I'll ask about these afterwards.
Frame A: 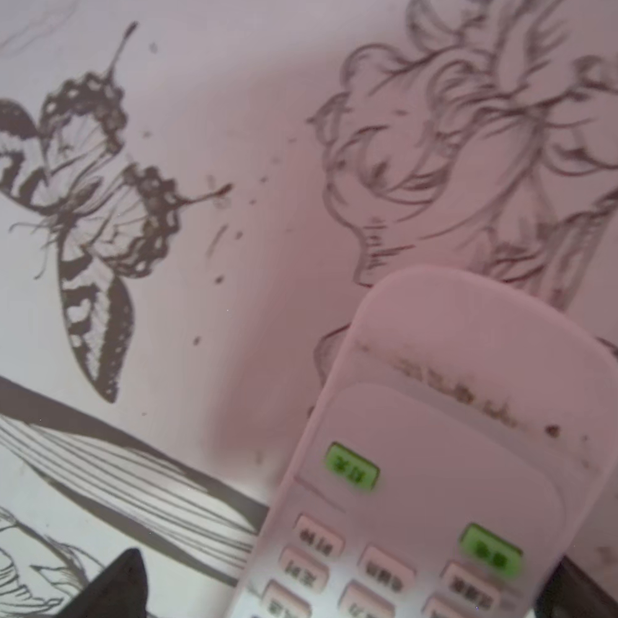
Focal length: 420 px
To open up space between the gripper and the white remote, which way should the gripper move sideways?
left
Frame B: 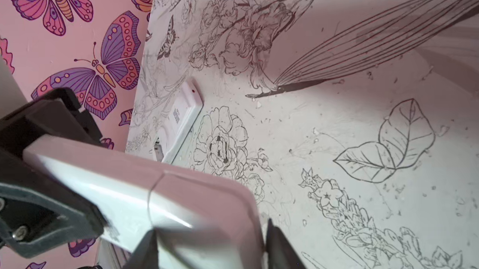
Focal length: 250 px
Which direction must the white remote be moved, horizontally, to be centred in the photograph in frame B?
right
